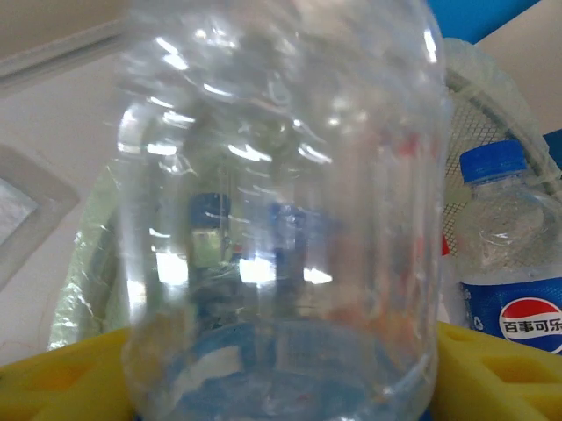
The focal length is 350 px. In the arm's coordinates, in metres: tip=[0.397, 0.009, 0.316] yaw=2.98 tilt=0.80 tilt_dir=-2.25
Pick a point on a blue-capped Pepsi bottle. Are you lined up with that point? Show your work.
Blue-capped Pepsi bottle: at (514, 263)
Spot straight below the gripper: (154, 302)
Gap right in the picture: about 0.128 m
Gap up in the picture: about 0.024 m
Picture right, in the arm's axes = (cos(yaw), sin(yaw)) = (cos(2.98), sin(2.98)) = (-0.987, 0.161)
Picture up, in the arm's axes = (-sin(yaw), cos(yaw)) = (-0.161, -0.987)
Move = gap right * picture right + gap up * picture up = 0.128 * (-0.987, 0.161) + 0.024 * (-0.161, -0.987) = (-0.130, -0.003) m
New position = tip + move = (0.397, 0.009) + (-0.130, -0.003) = (0.267, 0.006) m
Length of the move = sqrt((-0.130)^2 + (-0.003)^2) = 0.130 m
Lined up (within 0.02 m)? 0.130 >= 0.02, so no
